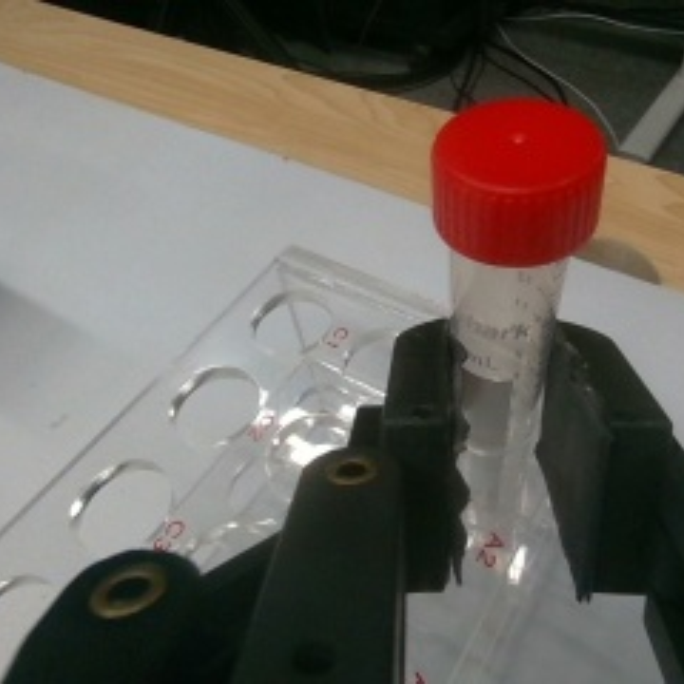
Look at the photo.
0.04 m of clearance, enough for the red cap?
Yes.

